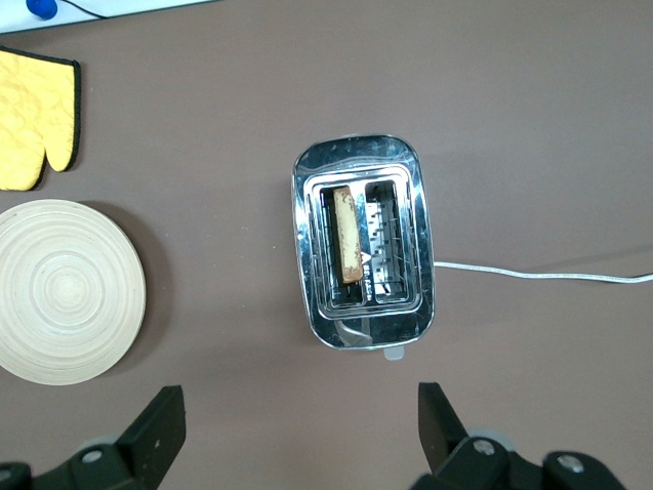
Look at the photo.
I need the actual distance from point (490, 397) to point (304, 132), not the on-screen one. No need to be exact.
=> 52 cm
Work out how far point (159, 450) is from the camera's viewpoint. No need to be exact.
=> 13 cm
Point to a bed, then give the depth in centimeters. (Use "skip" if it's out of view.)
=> skip
